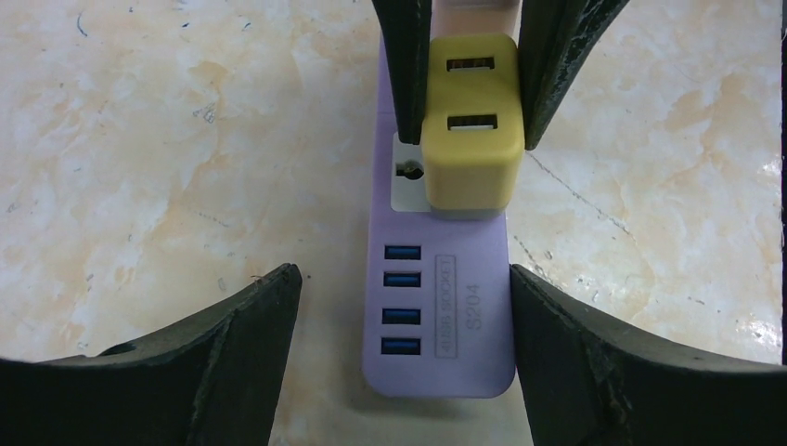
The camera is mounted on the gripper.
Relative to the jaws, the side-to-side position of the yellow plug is 0.019 metres right.
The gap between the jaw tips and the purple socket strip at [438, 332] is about 0.030 metres.
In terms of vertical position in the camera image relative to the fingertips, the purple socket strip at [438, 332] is further down.
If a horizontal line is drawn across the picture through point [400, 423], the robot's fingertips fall above it.
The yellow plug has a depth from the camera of 0.101 metres.
